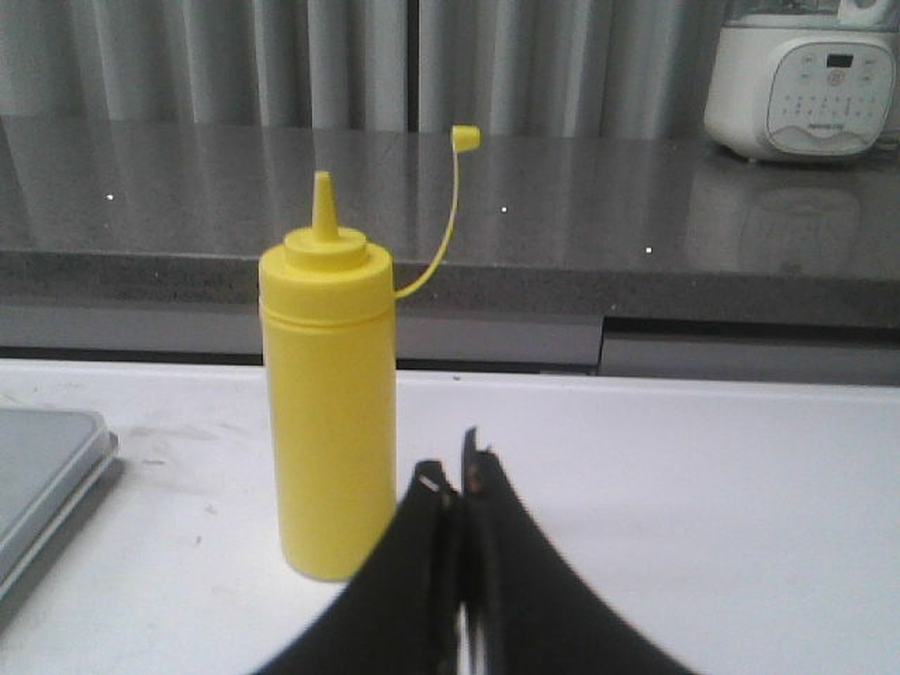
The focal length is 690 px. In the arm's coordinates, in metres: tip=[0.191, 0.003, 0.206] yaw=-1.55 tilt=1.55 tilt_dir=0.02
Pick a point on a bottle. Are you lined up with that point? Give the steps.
Bottle: pixel (331, 408)
Going straight down, the gripper lands: below the picture
Offset right in the picture ~ -0.058 m
Offset up in the picture ~ 0.182 m
Picture right, in the arm's axes = (cos(yaw), sin(yaw)) = (cos(-1.55), sin(-1.55)) = (0.021, -1.000)
Picture up, in the arm's axes = (-sin(yaw), cos(yaw)) = (1.000, 0.021)
Move = offset right * picture right + offset up * picture up = -0.058 * (0.021, -1.000) + 0.182 * (1.000, 0.021) = (0.181, 0.062) m
Target = tip + move = (0.191, 0.003) + (0.181, 0.062) = (0.372, 0.065) m
Length of the move = sqrt(0.181**2 + 0.062**2) = 0.191 m
Lined up (within 0.02 m)? 0.191 >= 0.02, so no
